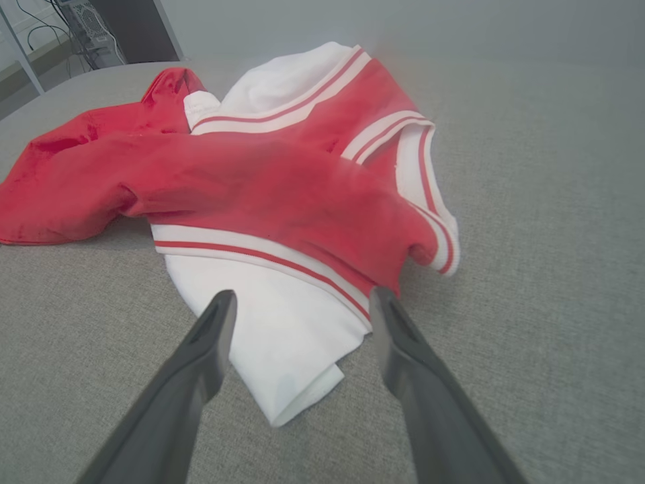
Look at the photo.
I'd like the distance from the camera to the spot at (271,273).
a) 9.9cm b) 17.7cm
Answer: b
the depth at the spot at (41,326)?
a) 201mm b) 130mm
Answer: a
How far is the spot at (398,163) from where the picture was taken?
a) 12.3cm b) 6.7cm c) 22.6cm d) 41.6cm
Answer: c
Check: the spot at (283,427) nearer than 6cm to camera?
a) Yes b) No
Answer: b
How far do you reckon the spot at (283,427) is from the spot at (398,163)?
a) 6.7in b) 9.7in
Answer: a
